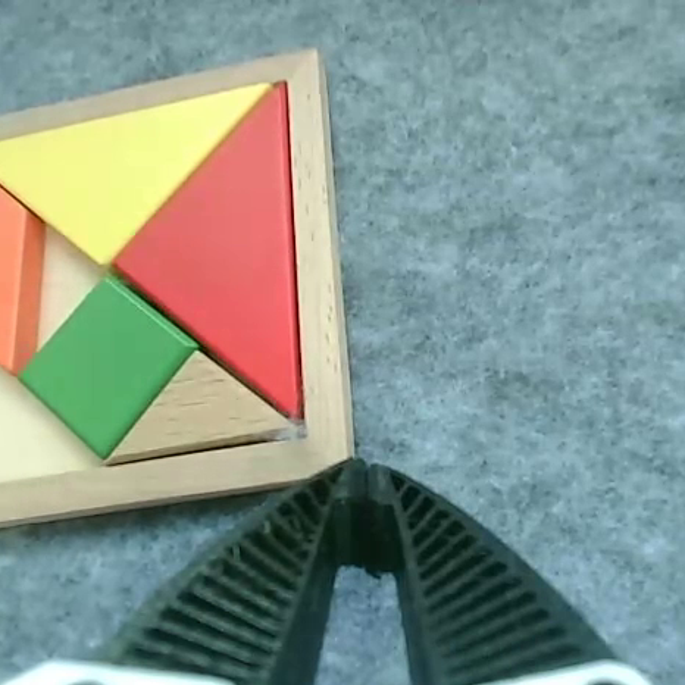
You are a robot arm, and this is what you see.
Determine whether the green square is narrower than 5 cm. yes
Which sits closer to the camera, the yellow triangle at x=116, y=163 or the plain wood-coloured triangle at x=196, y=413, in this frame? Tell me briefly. That's the plain wood-coloured triangle.
